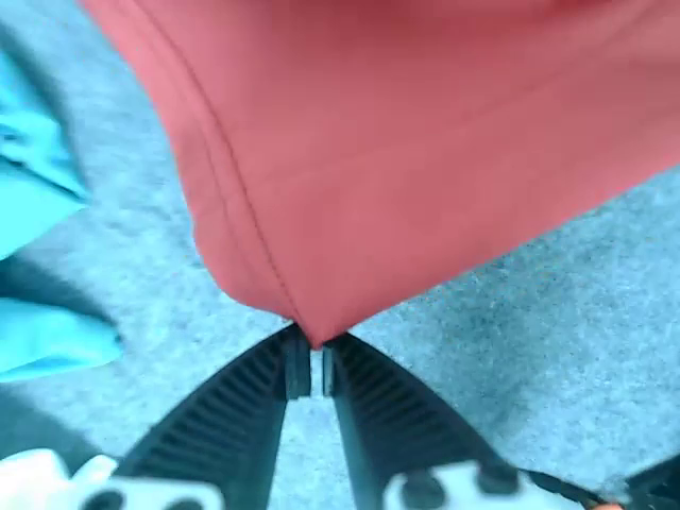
**Question:** Looking at this photo, is the spot at pixel (54, 47) farther from the camera than the spot at pixel (555, 255)? (Y/N)
**Answer:** N

**Question:** distance from camera to the spot at pixel (187, 165) in centimetres? Leave out the unit.
**Answer:** 18.1

**Question:** What distance separates the spot at pixel (645, 407) from the camera in centimetres? Leave out the unit.
**Answer:** 25.7

**Question:** Report the depth value at the spot at pixel (536, 275). (Unit: centimetres) Leave out the unit.
**Answer:** 21.6

**Question:** what is distance of the spot at pixel (510, 208) to the camera
(Unit: centimetres) Leave out the unit.
**Answer:** 17.9

